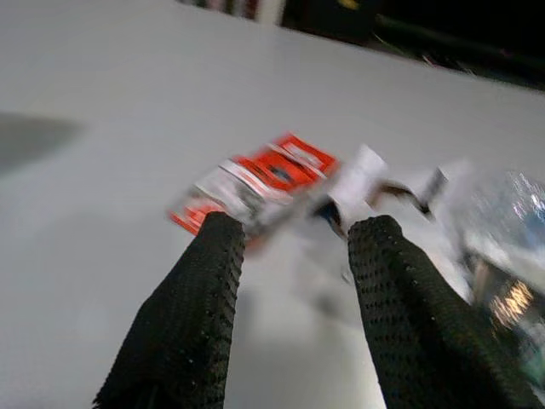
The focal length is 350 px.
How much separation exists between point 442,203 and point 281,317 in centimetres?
11.9

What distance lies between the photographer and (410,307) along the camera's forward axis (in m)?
0.066

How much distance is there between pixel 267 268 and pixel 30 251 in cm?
11.6

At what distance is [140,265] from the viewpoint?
172mm

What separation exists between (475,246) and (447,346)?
0.197 m

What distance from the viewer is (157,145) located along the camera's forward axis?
25.3 cm

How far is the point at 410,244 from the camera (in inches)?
3.17

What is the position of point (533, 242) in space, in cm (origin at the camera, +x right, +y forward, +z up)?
(17.2, 22.4, -2.8)

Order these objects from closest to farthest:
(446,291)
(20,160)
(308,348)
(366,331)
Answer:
(446,291)
(366,331)
(308,348)
(20,160)

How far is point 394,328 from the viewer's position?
7.1cm

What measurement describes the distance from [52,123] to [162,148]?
0.077m

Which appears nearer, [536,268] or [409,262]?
[409,262]

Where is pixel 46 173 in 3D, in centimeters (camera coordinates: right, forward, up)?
(-13.4, 20.5, 1.6)

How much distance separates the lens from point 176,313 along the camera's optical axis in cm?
6.1

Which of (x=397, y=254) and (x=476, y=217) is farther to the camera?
(x=476, y=217)

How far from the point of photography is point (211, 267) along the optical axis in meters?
0.072

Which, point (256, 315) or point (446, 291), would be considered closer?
point (446, 291)

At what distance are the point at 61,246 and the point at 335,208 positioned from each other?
155 millimetres

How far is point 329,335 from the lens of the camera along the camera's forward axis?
169 mm

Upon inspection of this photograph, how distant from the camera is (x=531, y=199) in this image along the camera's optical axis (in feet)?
0.741

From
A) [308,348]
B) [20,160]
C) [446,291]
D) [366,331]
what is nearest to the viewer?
[446,291]

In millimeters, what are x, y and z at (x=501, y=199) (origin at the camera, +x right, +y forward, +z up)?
(153, 227, 0)

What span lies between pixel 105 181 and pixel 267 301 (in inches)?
4.87
